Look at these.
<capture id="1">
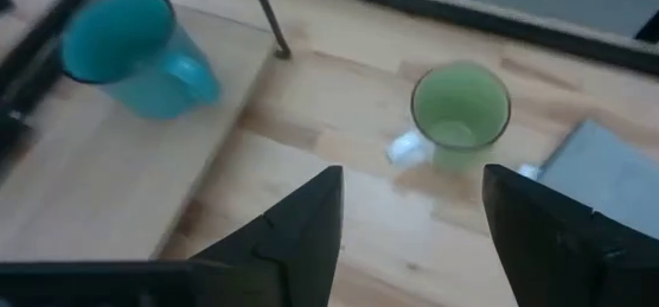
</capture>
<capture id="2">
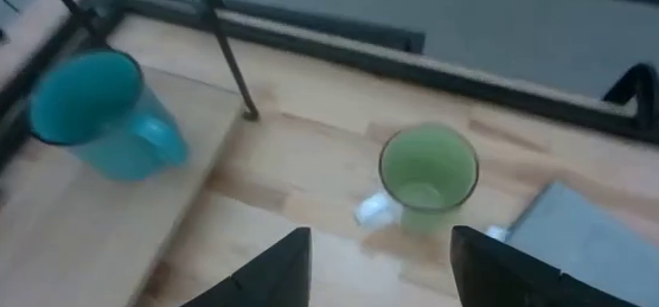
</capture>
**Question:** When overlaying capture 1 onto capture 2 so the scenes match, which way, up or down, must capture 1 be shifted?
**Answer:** down

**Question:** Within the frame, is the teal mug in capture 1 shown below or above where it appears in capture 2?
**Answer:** above

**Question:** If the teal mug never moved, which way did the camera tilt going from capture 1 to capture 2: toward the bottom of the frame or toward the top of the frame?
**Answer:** toward the top of the frame

